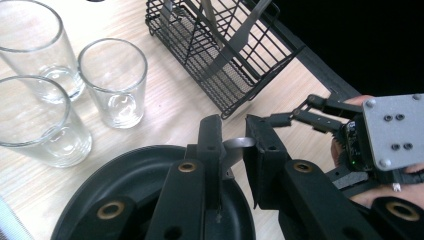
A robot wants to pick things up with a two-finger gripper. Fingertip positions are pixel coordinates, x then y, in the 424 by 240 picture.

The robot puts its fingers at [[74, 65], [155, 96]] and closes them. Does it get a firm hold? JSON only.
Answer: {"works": true}

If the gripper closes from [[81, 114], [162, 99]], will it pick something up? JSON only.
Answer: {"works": false, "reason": "slips"}

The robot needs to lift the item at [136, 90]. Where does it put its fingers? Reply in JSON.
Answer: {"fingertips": [[71, 85], [156, 77]]}

